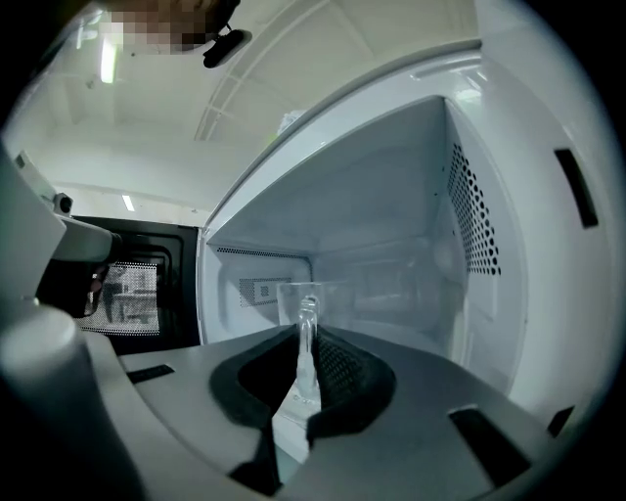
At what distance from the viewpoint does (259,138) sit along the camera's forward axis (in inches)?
91.92

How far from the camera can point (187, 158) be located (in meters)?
1.825

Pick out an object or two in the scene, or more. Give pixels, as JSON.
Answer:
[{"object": "clear glass cup", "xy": [301, 298]}]

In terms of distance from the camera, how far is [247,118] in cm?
189.1

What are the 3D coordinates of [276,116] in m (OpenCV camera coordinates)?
(-0.601, -2.267, 1.966)

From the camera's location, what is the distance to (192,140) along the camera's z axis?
5.938 ft

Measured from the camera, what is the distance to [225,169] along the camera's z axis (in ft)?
7.675

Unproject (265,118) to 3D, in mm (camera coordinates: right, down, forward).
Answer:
(-786, -2242, 1962)

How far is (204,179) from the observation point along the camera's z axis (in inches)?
83.08

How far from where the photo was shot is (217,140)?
2.127 meters

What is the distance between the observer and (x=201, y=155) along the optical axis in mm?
1979
